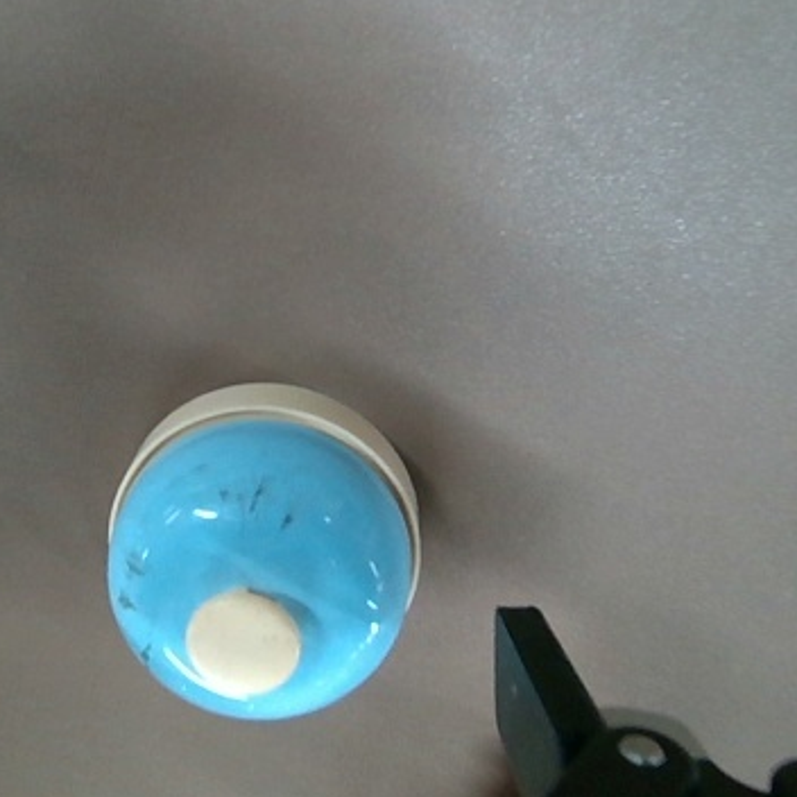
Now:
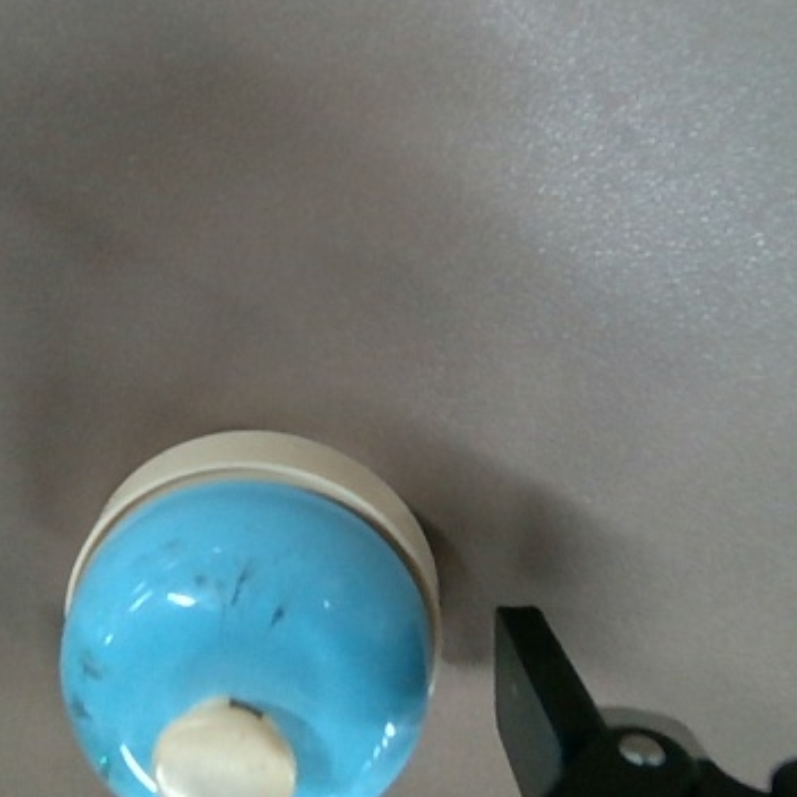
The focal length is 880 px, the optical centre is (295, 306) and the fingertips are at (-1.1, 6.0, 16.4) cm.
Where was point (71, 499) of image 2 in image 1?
[110, 437]
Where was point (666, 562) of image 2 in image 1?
[607, 493]
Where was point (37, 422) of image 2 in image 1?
[83, 374]
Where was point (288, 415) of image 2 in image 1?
[294, 369]
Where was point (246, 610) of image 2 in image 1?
[261, 517]
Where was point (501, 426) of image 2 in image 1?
[470, 379]
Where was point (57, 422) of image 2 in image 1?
[94, 373]
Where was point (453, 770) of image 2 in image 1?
[431, 674]
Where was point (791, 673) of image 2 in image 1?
[711, 586]
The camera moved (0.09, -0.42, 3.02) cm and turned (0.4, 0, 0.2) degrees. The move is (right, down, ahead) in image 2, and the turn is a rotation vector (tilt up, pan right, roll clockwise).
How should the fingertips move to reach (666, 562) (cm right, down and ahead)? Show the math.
Match in image 1: (607, 493)
Lens distortion: small
Corrected for the turn = (607, 493) rotated by (-0.4, 0, -0.2) degrees = (608, 498)
Parallax in y = 498 − 562 = -64 px
Pixels from centre = 498 − 306 = 192 px
Depth = (focal length × move down − pixels from centre × move ahead) ÷ parallax = (880 × (-0.42) − 192 × 3.02) ÷ (-64) = (-369.6 − 579.84) ÷ (-64) = -949.44 ÷ (-64) = 14.8 cm
Right of the camera = (x − centre x) × depth ÷ focal length = (666 − 295) × 14.8 ÷ 880 = 6.2 cm
Down from the camera = (y − centre y) × depth ÷ focal length = (562 − 306) × 14.8 ÷ 880 = 4.3 cm
From the fingertips = (right, down, depth) − fingertips = (6.2, 4.3, 14.8) − (-1.1, 6.0, 16.4) = (7.3, -1.7, -1.6) cm
Between the fingers? no
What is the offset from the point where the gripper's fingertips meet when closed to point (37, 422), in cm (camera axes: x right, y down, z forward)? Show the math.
Match in image 1: (83, 374)
Lens distortion: small
Corrected for the turn = (83, 374) rotated by (-0.4, 0, -0.2) degrees = (83, 381)
Parallax in x = 83 − 37 = 46 px
Pixels from centre = 83 − 295 = -212 px
Depth = (focal length × move right − pixels from centre × move ahead) ÷ parallax = (880 × 0.09 − (-212) × 3.02) ÷ 46 = (79.2 − (-640.24)) ÷ 46 = 719.44 ÷ 46 = 15.6 cm
Right of the camera = (x − centre x) × depth ÷ focal length = (37 − 295) × 15.6 ÷ 880 = -4.6 cm
Down from the camera = (y − centre y) × depth ÷ focal length = (422 − 306) × 15.6 ÷ 880 = 2.1 cm
From the fingertips = (right, down, depth) − fingertips = (-4.6, 2.1, 15.6) − (-1.1, 6.0, 16.4) = (-3.5, -3.9, -0.8) cm
Between the fingers? no
